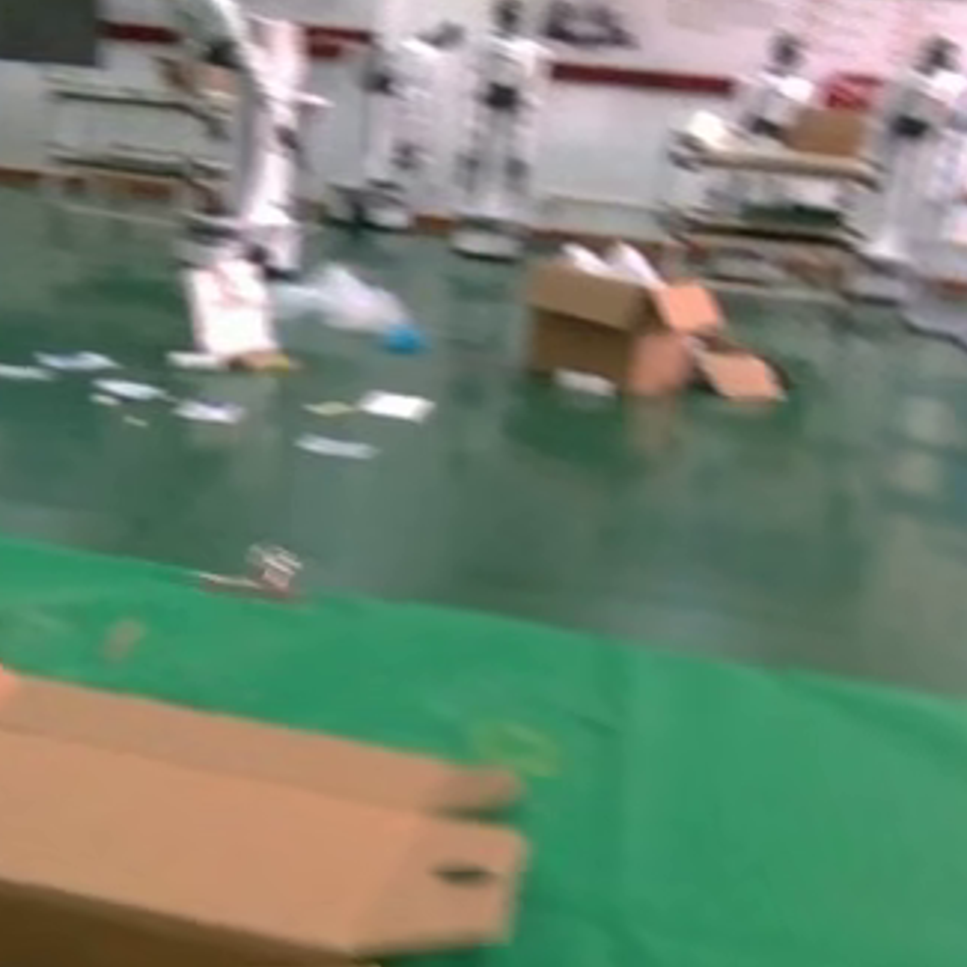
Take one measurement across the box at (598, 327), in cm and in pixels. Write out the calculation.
Real size ≈ 57.0 cm
Edge pixels: (529, 315), (688, 343)
Size in pixels = √((688 - 529)² + (343 - 315)²) = 161 px
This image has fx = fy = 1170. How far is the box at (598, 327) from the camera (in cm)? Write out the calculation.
Depth = focal length · real size / size in pixels = 1170 · 57.0 / 161 = 414.2 cm
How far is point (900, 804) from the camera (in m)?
0.59
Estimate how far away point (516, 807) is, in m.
0.56
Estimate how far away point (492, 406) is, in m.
3.85
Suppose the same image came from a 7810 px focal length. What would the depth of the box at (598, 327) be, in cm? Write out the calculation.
Depth = focal length · real size / size in pixels = 7810 · 57.0 / 161 = 2765.0 cm
